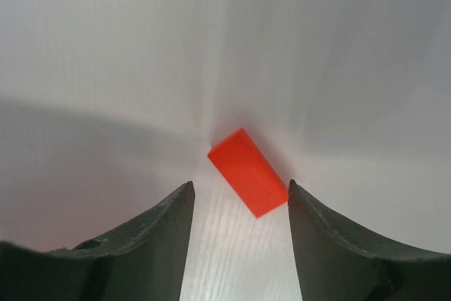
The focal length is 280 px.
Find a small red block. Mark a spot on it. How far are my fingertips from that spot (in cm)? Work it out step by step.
Where the fingertips would meet: pixel (240, 188), depth ≈ 14.9 cm
Small red block: pixel (236, 157), depth ≈ 16.5 cm
Forward = object depth − fingertip depth = 16.5 − 14.9 = 1.6 cm
Right of the fingertips ≈ -0.3 cm
Down from the fingertips ≈ -1.7 cm
Straight-line distance = √(forward² + right² + down²) = √(1.6² + (-0.3)² + (-1.7)²) = 2.4 cm
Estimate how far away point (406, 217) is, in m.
0.175
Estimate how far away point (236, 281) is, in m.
0.208
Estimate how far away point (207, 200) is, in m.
0.187
